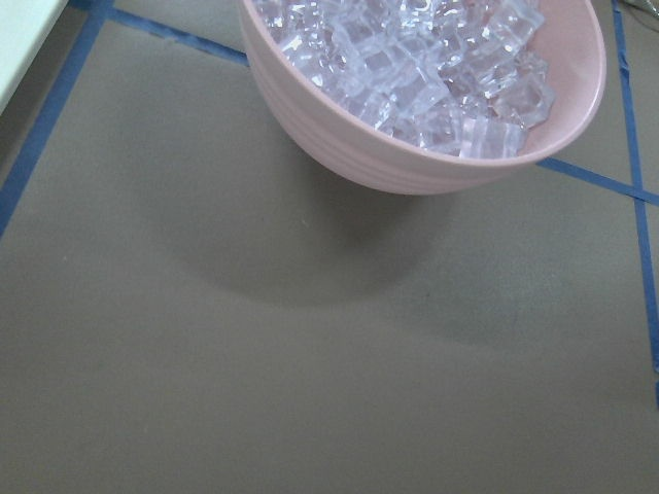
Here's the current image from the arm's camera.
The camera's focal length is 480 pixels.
[INFO] closer to camera (pixel (555, 257) vs pixel (259, 419)): Pixel (259, 419)
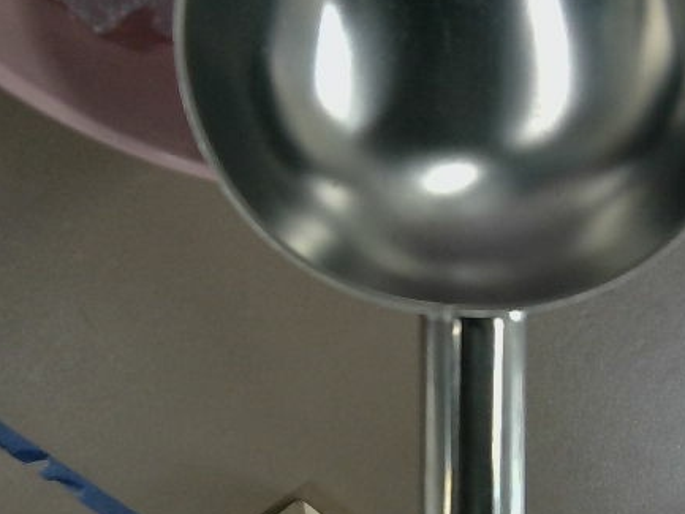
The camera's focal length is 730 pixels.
[INFO] closer to camera (pixel (105, 413) vs pixel (549, 21)): Pixel (549, 21)
